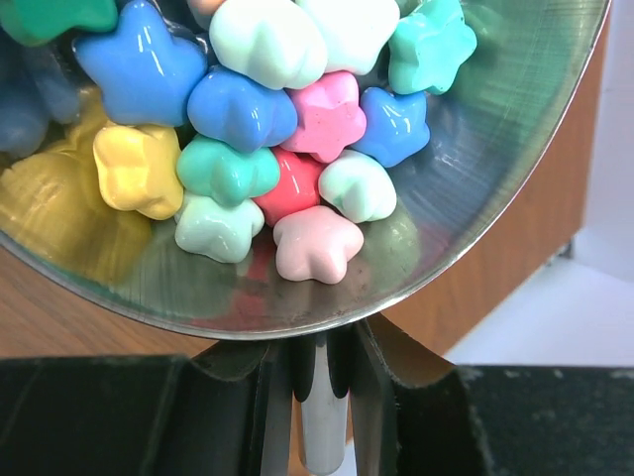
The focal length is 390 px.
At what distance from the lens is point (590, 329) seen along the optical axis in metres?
0.528

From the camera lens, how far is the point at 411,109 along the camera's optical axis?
0.348 feet

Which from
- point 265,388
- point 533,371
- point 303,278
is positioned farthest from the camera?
point 303,278

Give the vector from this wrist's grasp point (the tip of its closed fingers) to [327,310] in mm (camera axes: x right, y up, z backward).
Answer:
(2, 3, 59)

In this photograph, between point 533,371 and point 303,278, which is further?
point 303,278

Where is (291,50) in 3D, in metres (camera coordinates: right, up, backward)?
(-0.007, 0.041, -0.081)

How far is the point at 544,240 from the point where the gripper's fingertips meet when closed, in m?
0.483

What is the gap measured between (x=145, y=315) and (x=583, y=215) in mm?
655

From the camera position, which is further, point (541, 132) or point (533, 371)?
point (541, 132)

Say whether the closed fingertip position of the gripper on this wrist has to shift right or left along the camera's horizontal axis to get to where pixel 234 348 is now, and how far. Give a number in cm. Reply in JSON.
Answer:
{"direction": "left", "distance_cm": 1.9}

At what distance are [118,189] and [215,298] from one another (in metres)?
0.033

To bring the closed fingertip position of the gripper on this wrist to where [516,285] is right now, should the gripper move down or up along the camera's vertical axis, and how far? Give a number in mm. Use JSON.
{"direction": "down", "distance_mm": 37}

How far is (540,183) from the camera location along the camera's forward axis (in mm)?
468

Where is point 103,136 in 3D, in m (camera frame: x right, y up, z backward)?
(-0.049, 0.024, -0.085)

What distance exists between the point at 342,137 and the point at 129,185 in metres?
0.053

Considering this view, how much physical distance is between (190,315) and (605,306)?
25.17 inches

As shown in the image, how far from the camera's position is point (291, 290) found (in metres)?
0.098

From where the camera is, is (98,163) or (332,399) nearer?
(98,163)

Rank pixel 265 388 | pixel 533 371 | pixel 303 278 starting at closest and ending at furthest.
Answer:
pixel 533 371, pixel 265 388, pixel 303 278

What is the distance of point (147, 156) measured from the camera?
8.7 cm

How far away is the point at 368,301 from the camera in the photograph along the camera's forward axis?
3.58 inches

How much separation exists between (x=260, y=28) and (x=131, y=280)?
60 mm

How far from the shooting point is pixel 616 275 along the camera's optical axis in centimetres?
58.1

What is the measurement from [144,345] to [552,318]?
544mm

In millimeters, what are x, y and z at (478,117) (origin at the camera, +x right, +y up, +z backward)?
(44, 36, -110)

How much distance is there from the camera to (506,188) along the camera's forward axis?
0.331 feet

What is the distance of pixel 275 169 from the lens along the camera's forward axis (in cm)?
10.2
